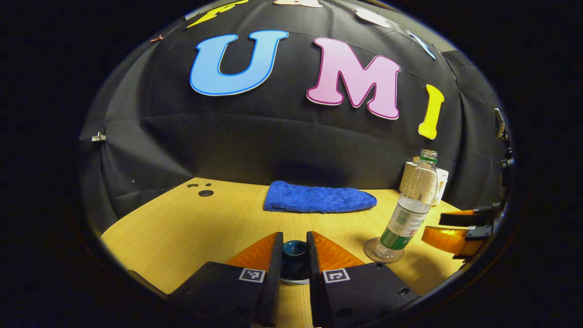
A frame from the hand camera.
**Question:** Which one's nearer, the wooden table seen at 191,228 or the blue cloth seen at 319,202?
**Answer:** The wooden table

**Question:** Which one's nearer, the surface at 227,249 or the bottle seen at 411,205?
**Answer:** The bottle seen at 411,205

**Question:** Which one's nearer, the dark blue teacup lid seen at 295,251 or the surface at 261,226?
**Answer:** The dark blue teacup lid seen at 295,251

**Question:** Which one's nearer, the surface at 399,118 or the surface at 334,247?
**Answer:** The surface at 334,247

